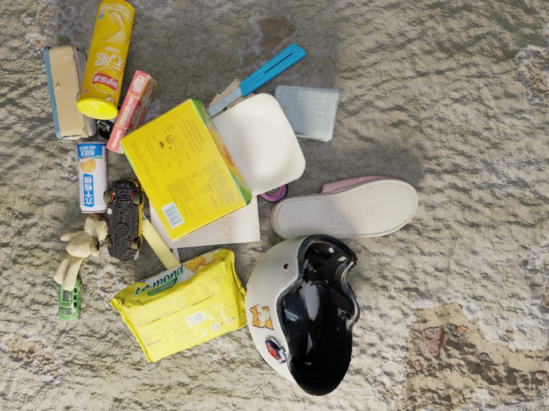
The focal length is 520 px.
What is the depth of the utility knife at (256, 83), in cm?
97.7
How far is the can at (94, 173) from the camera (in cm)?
100.3
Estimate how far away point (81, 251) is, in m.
0.97
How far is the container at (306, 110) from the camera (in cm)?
95.8
